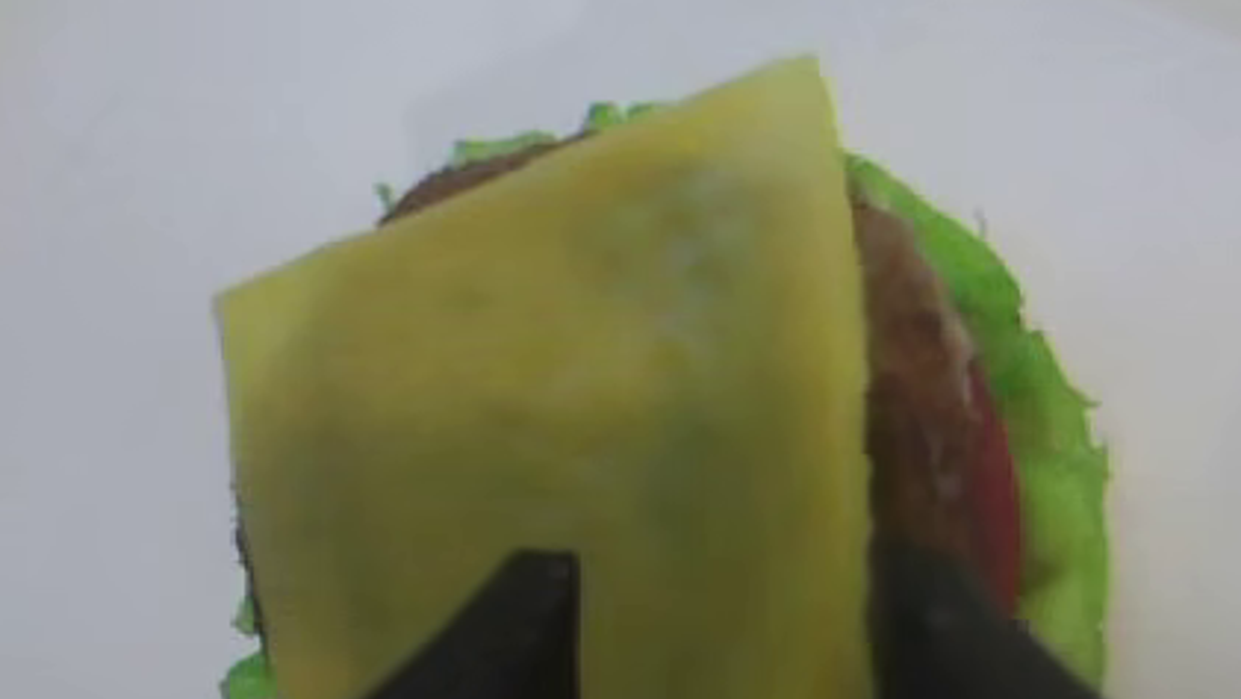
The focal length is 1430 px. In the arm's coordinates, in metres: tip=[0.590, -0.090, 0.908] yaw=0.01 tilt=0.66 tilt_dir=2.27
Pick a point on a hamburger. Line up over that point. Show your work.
Hamburger: pixel (676, 346)
Spot straight below the gripper: (821, 640)
Offset right in the picture ≈ -0.017 m
Offset up in the picture ≈ 0.030 m
Picture right, in the arm's axes = (cos(yaw), sin(yaw)) = (cos(0.01), sin(0.01)) = (1.000, 0.010)
Picture up, in the arm's axes = (-sin(yaw), cos(yaw)) = (-0.010, 1.000)
Move = offset right * picture right + offset up * picture up = -0.017 * (1.000, 0.010) + 0.030 * (-0.010, 1.000) = (-0.017, 0.030) m
Goal = tip + move = (0.590, -0.090) + (-0.017, 0.030) = (0.573, -0.060) m
Length of the move = sqrt((-0.017)^2 + 0.030^2) = 0.034 m
Lined up before moving (within 0.02 m)? 0.034 >= 0.02, so no
